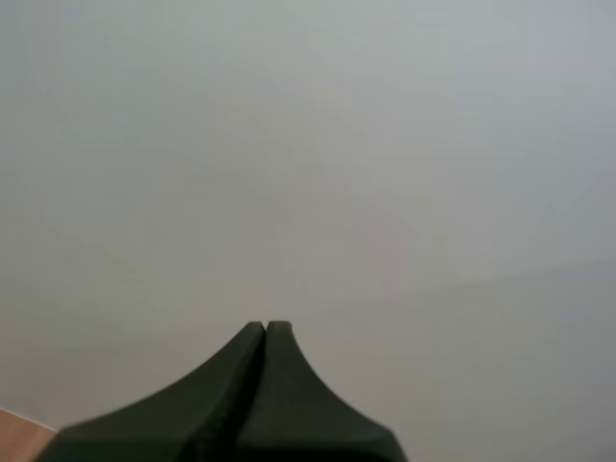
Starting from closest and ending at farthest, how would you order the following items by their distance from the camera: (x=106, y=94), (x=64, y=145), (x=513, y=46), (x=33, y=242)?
(x=513, y=46) < (x=106, y=94) < (x=64, y=145) < (x=33, y=242)

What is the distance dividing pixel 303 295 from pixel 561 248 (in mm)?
214

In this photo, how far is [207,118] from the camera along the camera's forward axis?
0.928 ft

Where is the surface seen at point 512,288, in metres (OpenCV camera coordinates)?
(0.169, 0.045, 0.310)

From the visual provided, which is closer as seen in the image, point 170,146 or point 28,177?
point 170,146

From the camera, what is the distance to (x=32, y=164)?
320 mm

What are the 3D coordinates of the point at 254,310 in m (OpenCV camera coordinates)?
(-0.053, 0.071, 0.353)

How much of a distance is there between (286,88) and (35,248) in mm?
294

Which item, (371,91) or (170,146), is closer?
(371,91)

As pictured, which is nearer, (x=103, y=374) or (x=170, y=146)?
(x=170, y=146)

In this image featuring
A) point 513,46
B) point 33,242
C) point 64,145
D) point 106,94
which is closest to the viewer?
point 513,46

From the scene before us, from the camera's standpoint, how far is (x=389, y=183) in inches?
11.33

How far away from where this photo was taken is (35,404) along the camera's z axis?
0.459 metres

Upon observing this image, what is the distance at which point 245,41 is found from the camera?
258 millimetres

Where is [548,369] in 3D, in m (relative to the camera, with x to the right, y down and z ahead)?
(0.216, 0.122, 0.336)

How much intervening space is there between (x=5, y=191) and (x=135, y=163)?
138 mm

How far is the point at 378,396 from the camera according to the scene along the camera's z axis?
0.372 metres

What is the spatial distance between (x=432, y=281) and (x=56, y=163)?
337 millimetres

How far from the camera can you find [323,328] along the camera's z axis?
350 millimetres

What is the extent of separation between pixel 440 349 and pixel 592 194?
176 millimetres

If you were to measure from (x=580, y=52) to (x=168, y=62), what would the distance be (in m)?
0.280

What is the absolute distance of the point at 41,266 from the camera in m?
0.369

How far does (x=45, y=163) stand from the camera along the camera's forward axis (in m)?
0.318
